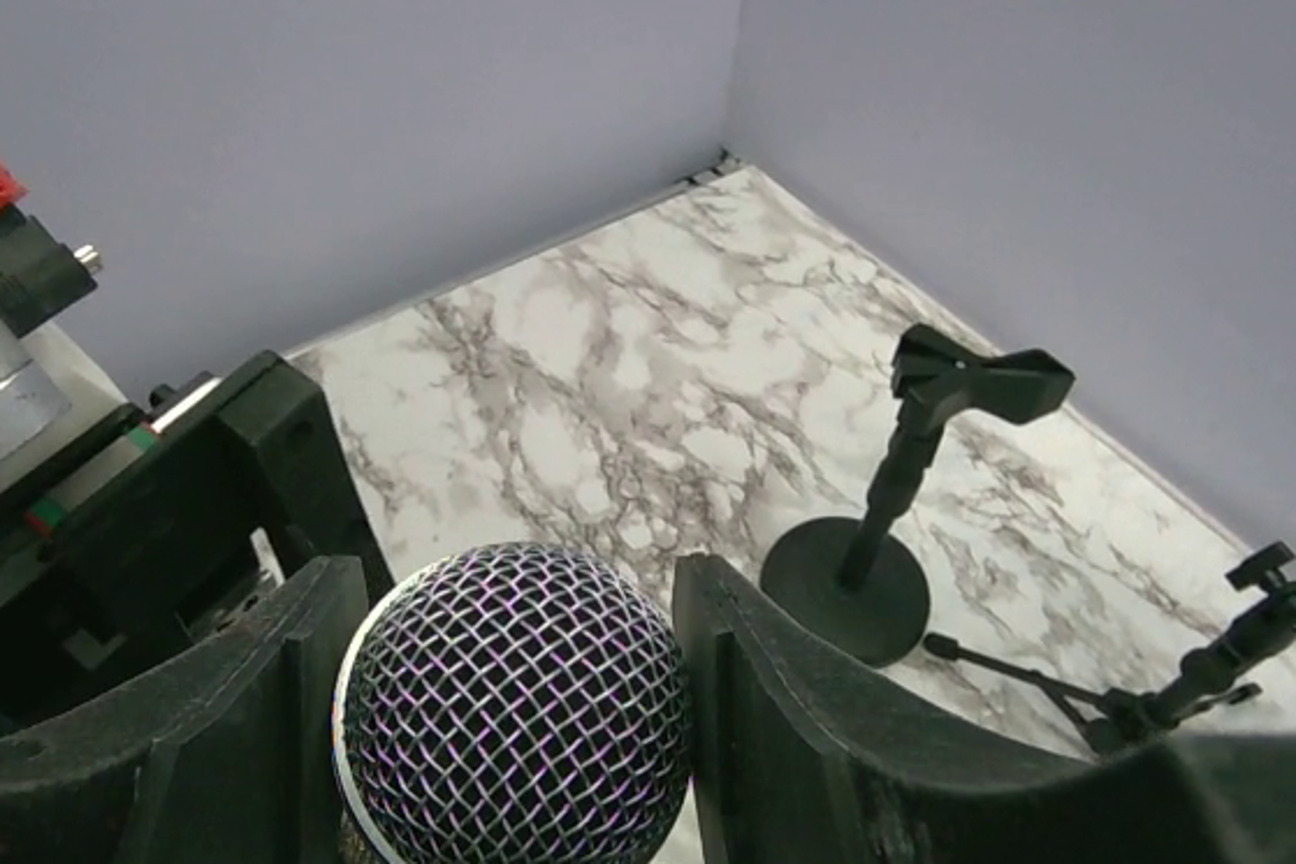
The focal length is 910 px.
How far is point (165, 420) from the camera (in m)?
0.192
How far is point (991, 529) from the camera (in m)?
0.637
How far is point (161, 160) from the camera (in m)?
0.623
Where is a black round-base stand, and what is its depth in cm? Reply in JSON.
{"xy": [875, 624], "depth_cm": 57.6}
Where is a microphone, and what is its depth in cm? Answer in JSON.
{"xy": [511, 705], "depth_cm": 11.0}
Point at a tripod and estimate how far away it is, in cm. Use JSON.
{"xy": [1206, 684], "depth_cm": 42.5}
